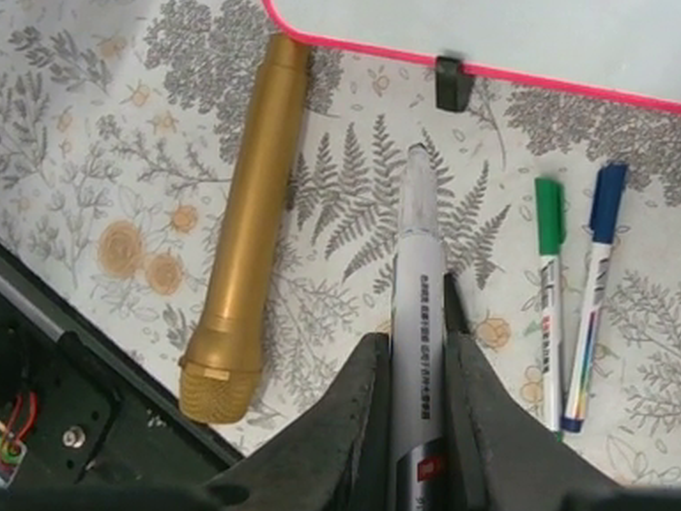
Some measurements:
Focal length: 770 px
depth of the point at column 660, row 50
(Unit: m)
0.343
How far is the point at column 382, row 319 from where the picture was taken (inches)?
17.7
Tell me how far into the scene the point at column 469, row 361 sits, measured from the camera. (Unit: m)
0.122
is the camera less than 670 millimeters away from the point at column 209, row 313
Yep.
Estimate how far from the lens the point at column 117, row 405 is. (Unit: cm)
53.1
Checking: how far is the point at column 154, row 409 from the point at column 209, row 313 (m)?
0.104
